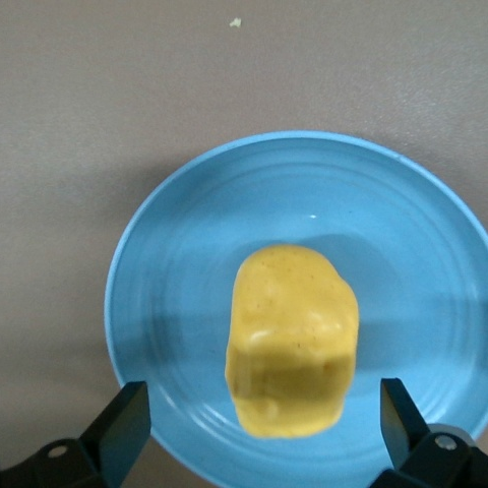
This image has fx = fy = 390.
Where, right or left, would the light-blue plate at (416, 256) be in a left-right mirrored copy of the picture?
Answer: left
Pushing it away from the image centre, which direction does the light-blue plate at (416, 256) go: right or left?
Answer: right
